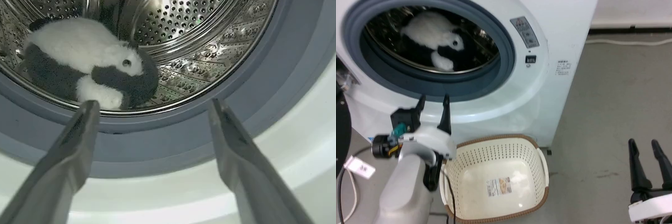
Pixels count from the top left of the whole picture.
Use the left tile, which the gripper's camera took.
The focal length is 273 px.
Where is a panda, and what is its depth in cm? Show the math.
Pixel: (78, 48)
Opposite edges: (23, 45), (158, 80)
Apparent size = √((158 − 23)² + (80 − 45)²) = 139 px
Physical size ≈ 20.7 cm
Distance from the camera = focal length × physical size / apparent size = 273 × 20.7 / 139 = 40.7 cm
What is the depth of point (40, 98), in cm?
32.4
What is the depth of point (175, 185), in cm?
30.4
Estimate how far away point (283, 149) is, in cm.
27.5
